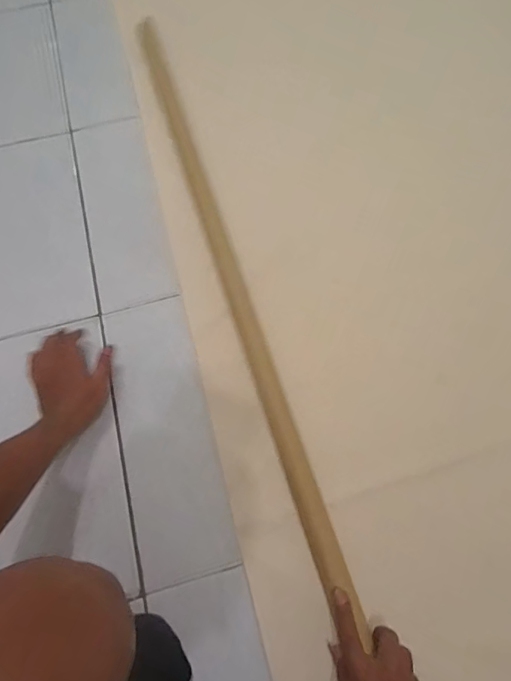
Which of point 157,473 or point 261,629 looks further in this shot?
point 157,473

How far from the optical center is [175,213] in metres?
0.70

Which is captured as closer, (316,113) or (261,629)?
(261,629)

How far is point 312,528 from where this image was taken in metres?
0.52

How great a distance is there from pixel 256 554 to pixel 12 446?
314 millimetres

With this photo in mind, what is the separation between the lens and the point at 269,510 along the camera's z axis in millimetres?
538

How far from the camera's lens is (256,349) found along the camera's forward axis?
1.980ft

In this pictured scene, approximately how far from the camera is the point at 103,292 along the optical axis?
683 mm

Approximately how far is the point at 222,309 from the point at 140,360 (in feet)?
0.47

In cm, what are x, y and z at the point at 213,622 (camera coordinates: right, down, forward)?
(-5.1, 34.0, 50.7)

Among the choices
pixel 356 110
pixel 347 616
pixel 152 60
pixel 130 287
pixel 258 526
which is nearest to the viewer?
pixel 347 616

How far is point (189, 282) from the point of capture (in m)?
0.66

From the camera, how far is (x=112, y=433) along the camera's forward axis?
595mm

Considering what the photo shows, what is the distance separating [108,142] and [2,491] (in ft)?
2.07

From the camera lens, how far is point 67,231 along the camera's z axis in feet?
2.40

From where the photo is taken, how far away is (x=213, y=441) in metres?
0.57

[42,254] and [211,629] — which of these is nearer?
[211,629]

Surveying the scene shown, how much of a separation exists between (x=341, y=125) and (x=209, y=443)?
73.4 centimetres

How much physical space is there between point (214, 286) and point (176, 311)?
71 millimetres

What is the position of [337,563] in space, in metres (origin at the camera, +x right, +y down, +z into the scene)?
(0.095, 0.260, 0.491)

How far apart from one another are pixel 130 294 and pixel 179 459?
0.28 meters

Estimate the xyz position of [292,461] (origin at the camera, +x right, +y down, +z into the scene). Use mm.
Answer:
(49, 160, 553)

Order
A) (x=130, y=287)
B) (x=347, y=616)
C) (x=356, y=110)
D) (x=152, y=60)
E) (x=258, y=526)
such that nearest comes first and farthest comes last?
(x=347, y=616), (x=258, y=526), (x=130, y=287), (x=152, y=60), (x=356, y=110)
